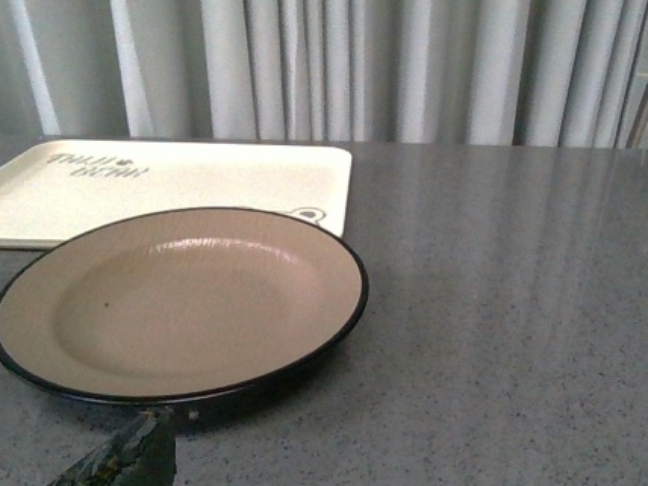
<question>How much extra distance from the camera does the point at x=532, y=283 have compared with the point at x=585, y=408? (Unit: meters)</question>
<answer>0.134 m</answer>
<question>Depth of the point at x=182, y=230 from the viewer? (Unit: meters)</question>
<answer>0.476 m</answer>
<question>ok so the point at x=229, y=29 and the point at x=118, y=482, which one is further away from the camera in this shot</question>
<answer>the point at x=229, y=29</answer>
